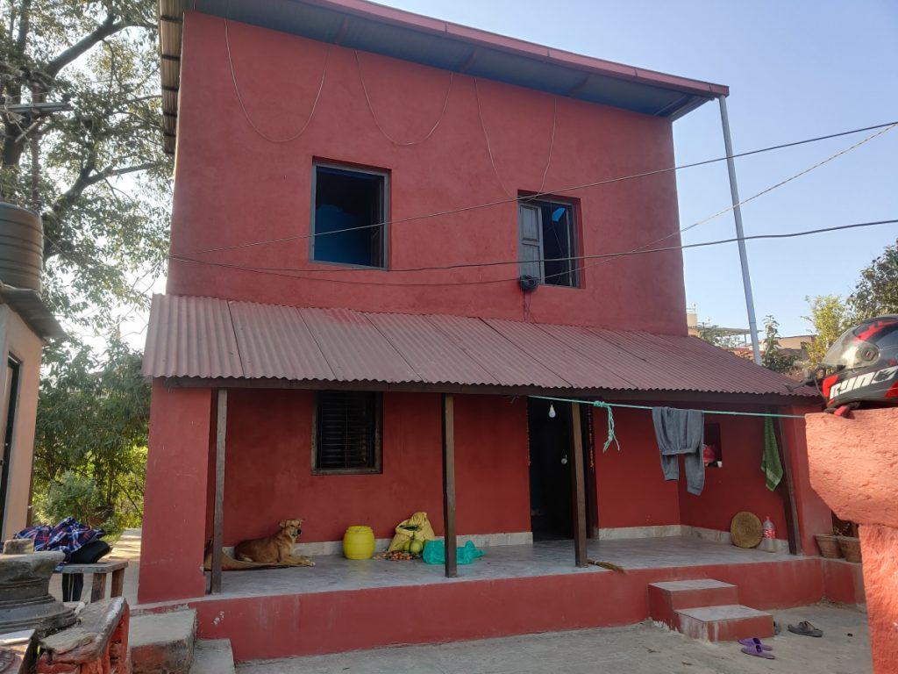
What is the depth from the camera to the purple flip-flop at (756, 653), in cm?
694.1
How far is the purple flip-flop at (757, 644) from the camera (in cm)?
718.8
